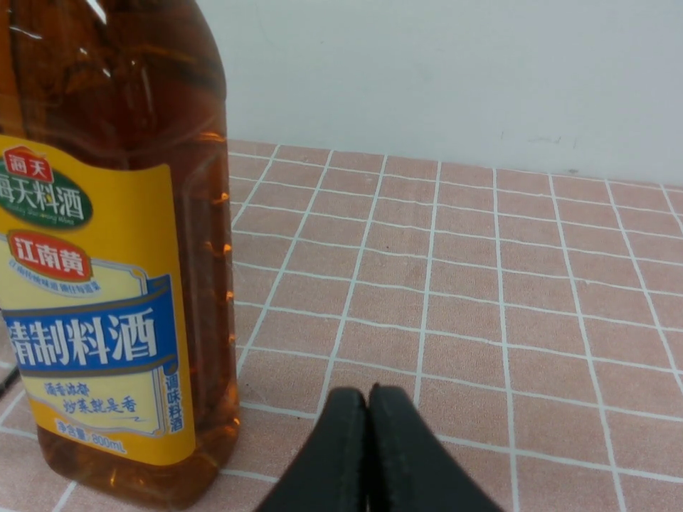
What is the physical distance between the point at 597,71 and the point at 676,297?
0.206m

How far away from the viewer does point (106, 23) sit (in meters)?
0.180

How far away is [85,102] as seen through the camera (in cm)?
18.5

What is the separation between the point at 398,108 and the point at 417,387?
0.303m

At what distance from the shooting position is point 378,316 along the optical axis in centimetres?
40.6

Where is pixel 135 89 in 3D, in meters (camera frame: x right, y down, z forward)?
(-0.059, -0.048, 0.188)

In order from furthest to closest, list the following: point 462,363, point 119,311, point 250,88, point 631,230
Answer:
point 250,88 > point 631,230 > point 462,363 > point 119,311

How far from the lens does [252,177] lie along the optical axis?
21.62 inches

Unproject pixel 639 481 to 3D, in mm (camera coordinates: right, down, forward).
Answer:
(144, 109, 310)

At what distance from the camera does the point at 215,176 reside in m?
0.231

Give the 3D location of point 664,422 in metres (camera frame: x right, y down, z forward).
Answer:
(0.172, 0.089, 0.343)

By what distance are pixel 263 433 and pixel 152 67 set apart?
0.656 ft

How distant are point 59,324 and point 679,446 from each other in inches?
11.79

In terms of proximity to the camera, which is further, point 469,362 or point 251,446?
point 469,362

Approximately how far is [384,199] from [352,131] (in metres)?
0.097

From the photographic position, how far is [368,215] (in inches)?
20.08

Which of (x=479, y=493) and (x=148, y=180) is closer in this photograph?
(x=479, y=493)

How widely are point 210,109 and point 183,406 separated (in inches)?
4.67

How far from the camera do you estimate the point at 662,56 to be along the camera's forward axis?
1.720ft

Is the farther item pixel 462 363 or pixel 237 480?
pixel 462 363

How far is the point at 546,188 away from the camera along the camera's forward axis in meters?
0.566

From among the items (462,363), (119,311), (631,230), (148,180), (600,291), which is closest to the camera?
(148,180)

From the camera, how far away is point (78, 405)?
258 millimetres
